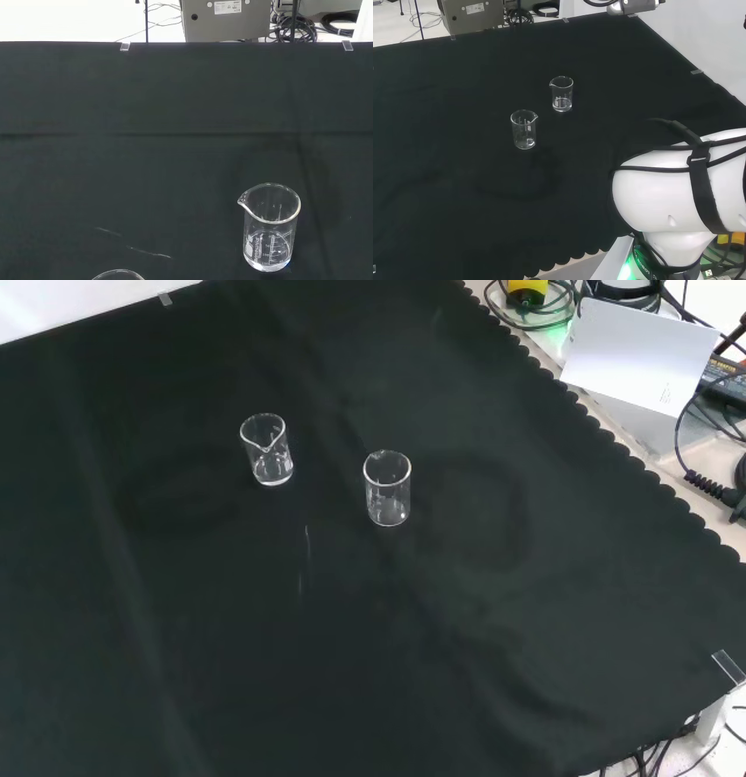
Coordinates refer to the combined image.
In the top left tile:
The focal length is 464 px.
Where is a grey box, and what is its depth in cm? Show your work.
Pixel: (222, 5)
Opposite edges: (180, 5), (270, 5)
Size in pixels = 270 - 180 = 90 px
Physical size ≈ 43.4 cm
Depth = focal length · physical size / size in pixels = 464 · 43.4 / 90 = 223.8 cm
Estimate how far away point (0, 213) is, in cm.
65.5
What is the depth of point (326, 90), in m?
0.91
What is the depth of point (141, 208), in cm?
66.8
